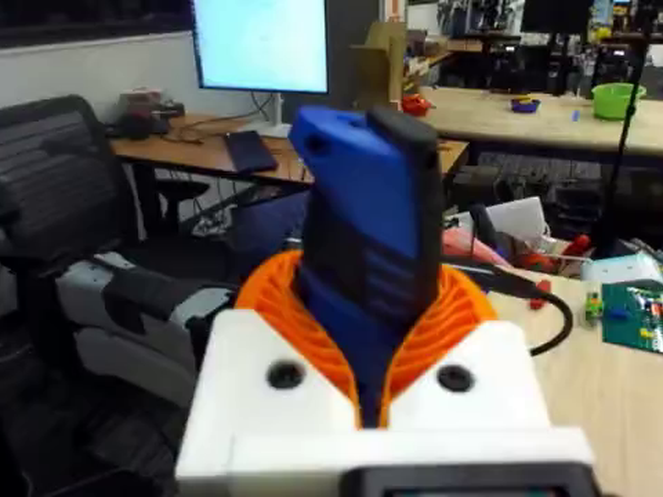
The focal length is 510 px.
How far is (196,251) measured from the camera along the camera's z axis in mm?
1828

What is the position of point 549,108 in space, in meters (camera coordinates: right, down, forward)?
(1.061, -0.685, 2.407)

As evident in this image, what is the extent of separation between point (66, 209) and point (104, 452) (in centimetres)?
80.0

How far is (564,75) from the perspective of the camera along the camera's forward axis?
14.986ft

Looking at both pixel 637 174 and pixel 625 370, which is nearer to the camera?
pixel 625 370

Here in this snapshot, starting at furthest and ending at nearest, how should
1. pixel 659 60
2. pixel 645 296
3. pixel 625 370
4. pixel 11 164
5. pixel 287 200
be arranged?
1. pixel 659 60
2. pixel 11 164
3. pixel 287 200
4. pixel 645 296
5. pixel 625 370

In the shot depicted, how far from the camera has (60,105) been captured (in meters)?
1.73

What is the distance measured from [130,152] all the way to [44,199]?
340 millimetres

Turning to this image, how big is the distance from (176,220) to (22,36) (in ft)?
3.18

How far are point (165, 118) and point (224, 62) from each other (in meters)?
0.42

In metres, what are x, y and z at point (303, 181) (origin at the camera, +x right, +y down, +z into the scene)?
(-0.086, -0.206, 1.556)

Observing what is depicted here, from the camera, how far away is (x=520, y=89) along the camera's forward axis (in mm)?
2634

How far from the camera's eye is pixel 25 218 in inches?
62.50

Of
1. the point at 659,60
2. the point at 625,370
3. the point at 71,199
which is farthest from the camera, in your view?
the point at 659,60

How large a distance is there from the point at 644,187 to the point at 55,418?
2.62 metres

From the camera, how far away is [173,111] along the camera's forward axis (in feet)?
7.47

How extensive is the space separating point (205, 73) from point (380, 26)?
828 millimetres

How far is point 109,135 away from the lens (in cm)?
206.7

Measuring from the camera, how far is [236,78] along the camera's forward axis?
2026mm

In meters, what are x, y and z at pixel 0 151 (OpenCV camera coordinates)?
(-0.983, -0.291, 1.543)

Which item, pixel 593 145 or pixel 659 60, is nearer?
pixel 593 145

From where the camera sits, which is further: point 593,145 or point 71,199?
point 593,145

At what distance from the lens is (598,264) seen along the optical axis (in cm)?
90.1
